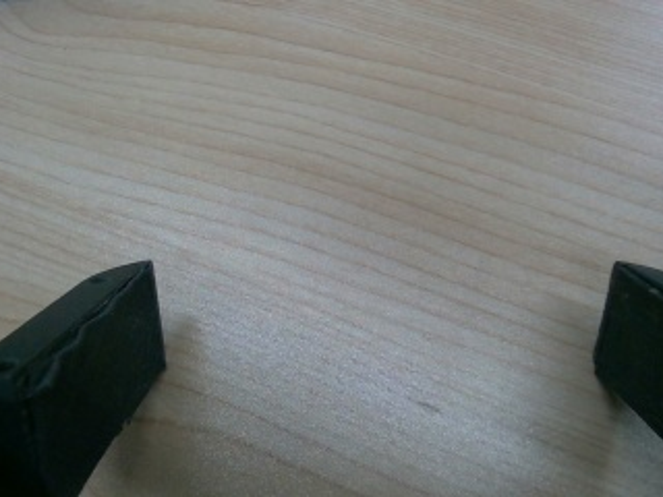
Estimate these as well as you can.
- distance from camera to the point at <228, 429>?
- 3.5 inches.
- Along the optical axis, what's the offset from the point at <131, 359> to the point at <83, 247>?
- 1.4 inches.
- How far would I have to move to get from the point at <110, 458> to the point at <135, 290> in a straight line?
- 1.5 inches.
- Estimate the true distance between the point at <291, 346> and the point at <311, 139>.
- 2.2 inches.
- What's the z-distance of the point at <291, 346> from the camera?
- 3.8 inches.
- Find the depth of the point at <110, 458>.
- 3.4 inches.
